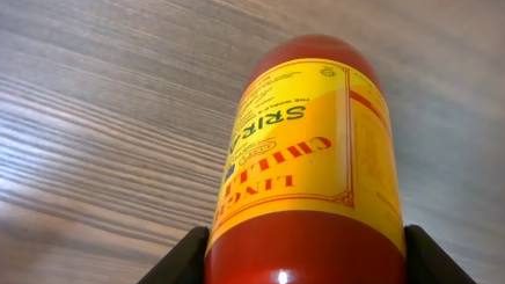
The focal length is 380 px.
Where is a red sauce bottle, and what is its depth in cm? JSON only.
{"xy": [307, 253], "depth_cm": 7.6}
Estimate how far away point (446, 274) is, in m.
0.067
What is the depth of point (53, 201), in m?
0.341
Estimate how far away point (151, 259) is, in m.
0.375
